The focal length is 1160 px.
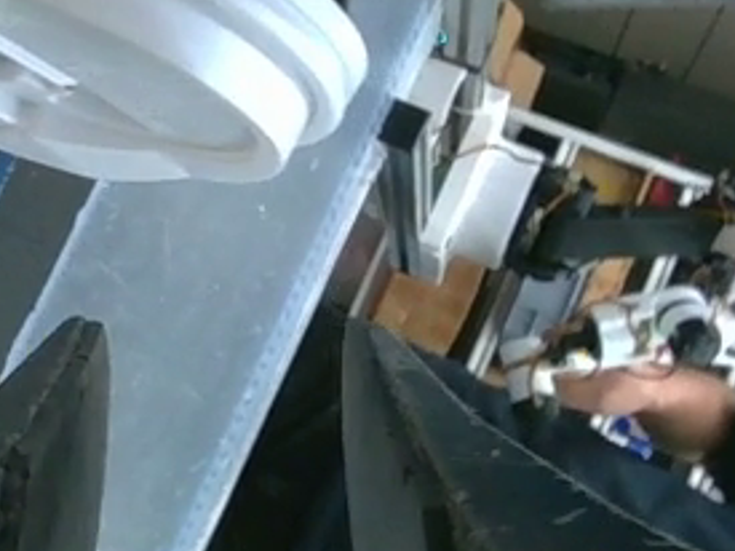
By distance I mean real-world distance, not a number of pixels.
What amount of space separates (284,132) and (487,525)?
0.090 metres

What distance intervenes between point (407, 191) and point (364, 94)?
0.674ft

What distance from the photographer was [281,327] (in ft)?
2.225

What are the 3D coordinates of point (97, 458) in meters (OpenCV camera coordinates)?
(-0.031, 0.021, 0.132)

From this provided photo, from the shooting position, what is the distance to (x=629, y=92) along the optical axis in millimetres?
4643

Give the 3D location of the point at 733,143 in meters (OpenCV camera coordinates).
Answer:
(1.353, -0.503, 4.499)

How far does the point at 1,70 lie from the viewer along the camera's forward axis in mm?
171

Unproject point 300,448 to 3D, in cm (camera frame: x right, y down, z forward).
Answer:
(-6.2, 15.0, 102.5)

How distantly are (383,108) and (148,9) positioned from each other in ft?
1.835

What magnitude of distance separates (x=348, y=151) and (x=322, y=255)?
7.7 cm

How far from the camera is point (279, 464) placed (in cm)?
102.7

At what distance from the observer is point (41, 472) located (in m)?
0.094

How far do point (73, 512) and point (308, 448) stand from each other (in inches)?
36.24

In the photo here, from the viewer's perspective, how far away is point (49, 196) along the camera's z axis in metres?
0.288

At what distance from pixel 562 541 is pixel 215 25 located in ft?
0.294

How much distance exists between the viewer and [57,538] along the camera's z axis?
0.104 metres

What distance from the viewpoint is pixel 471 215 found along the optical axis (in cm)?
100.9

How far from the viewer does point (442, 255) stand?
1.010 metres
